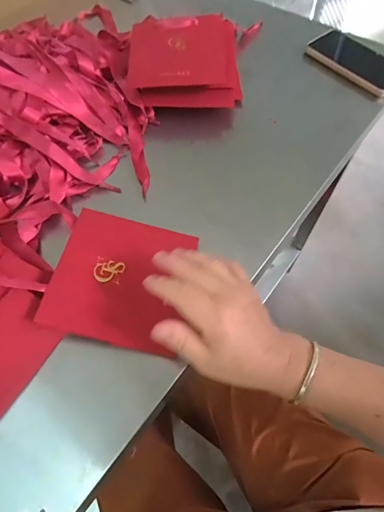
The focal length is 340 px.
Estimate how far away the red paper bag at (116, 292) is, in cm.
36.5
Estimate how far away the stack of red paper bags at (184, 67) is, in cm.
50.4
